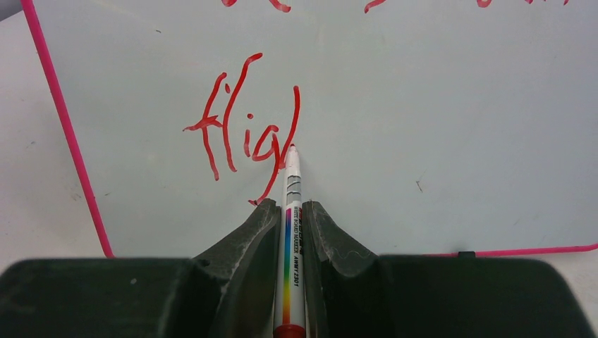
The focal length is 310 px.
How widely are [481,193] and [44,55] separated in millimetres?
302

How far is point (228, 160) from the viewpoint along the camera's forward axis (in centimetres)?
20.6

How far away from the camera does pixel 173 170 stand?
0.677 feet

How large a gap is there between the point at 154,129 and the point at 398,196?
17.5 cm

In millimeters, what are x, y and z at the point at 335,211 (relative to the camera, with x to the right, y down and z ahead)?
(29, 32, 227)

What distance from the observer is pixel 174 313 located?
0.03 m

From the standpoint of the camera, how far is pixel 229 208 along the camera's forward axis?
22.1 cm

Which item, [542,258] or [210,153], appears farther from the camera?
[542,258]

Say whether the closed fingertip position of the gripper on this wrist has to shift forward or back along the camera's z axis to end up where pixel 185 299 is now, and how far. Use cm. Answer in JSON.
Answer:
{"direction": "back", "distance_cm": 11.7}

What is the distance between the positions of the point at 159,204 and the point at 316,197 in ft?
0.37

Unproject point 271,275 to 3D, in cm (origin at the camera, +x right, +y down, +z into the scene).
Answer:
(-0.8, 3.5, 10.0)

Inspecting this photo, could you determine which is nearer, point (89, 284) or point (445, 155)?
point (89, 284)

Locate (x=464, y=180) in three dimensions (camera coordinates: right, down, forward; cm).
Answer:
(12.4, 0.9, 22.5)

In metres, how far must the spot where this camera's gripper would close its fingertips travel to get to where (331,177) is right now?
0.07

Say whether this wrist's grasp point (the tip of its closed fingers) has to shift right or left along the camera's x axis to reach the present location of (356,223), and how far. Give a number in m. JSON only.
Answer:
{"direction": "right", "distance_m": 0.049}

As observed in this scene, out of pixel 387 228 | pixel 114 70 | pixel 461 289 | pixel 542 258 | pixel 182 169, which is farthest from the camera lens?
pixel 542 258

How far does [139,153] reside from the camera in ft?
0.66

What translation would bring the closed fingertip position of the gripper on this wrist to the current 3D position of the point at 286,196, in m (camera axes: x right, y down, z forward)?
(-0.002, -0.005, -0.001)

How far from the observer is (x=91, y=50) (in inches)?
6.84

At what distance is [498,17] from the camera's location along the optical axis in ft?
0.59

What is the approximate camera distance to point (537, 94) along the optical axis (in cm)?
20.1

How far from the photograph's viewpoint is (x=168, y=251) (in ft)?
0.76

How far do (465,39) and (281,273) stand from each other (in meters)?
0.18

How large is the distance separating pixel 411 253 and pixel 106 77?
0.25 meters

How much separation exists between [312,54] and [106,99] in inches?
5.05

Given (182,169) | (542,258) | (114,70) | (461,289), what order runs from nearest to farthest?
(461,289) < (114,70) < (182,169) < (542,258)

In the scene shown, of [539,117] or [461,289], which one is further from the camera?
[539,117]
